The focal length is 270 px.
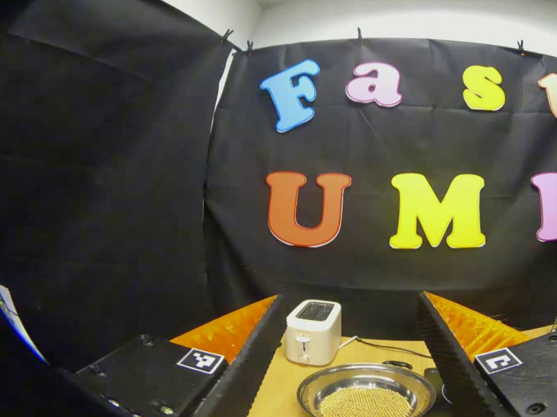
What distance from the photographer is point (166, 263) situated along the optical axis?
0.859 m

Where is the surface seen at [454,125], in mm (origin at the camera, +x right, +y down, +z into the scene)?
(632, -352, 752)

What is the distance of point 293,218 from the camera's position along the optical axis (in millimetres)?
930

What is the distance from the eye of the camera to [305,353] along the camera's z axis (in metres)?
0.549

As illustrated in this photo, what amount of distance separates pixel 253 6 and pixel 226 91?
119.9cm

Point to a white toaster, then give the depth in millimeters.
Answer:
[313, 331], 549 millimeters

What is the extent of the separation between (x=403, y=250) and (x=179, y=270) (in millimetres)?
790

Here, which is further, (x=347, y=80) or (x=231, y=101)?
(x=231, y=101)

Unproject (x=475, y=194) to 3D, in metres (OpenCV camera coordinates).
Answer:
(0.661, -0.044, 0.701)

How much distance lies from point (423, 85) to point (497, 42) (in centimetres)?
67.2

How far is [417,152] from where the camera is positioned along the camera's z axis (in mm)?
802

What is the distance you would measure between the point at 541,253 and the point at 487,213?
0.278 metres

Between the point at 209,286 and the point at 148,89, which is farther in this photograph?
the point at 209,286

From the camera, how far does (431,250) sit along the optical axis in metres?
0.741

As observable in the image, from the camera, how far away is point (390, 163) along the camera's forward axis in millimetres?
834

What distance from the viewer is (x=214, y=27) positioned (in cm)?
125.7

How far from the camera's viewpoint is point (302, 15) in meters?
1.376

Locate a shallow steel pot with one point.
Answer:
(366, 399)
